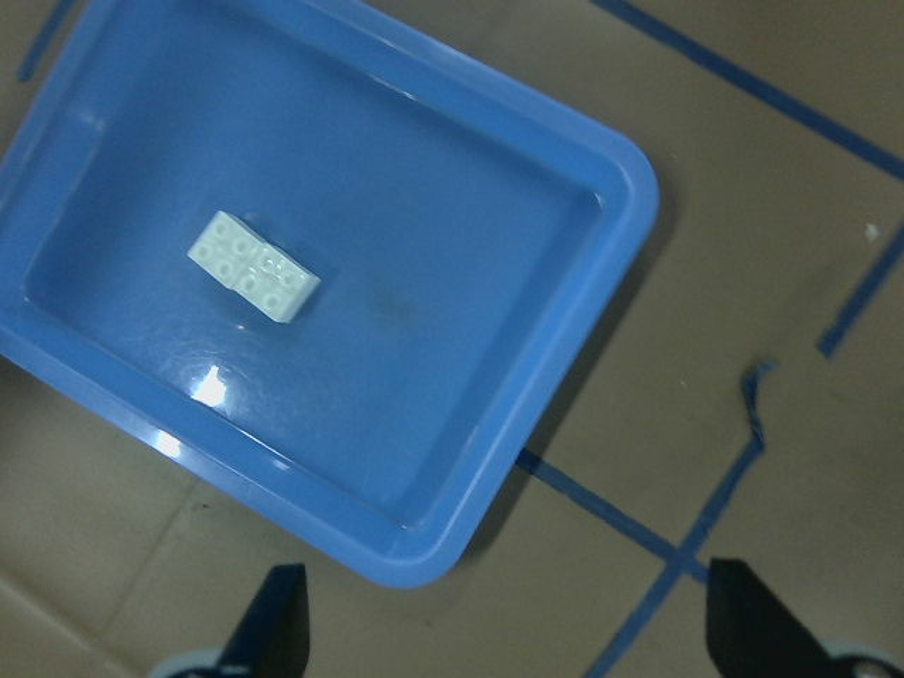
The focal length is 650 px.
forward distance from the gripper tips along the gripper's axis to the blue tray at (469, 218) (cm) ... 21.9
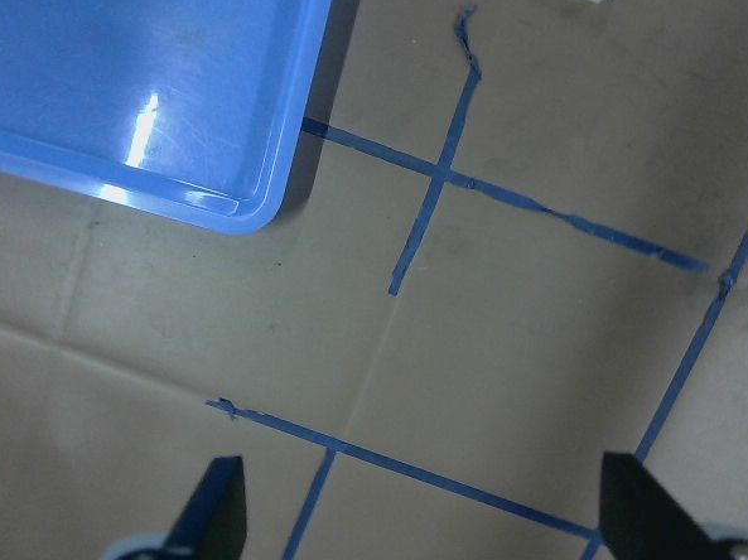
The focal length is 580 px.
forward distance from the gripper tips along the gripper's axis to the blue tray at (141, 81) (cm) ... 29.5
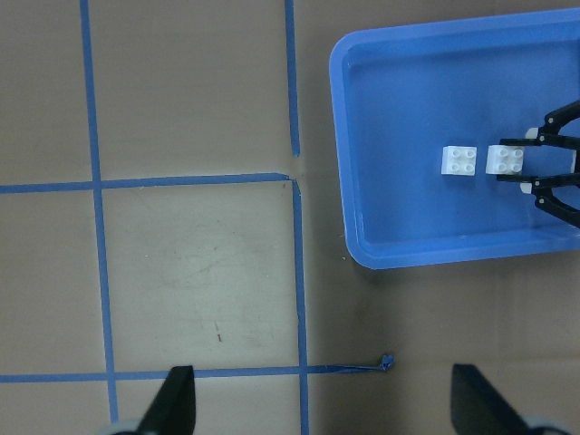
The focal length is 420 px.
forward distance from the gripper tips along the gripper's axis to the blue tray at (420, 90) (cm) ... 35.3
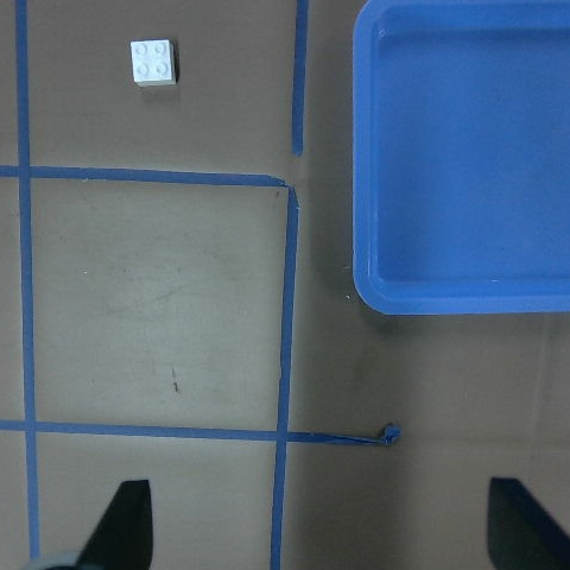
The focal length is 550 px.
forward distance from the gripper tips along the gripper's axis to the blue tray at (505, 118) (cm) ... 34.0
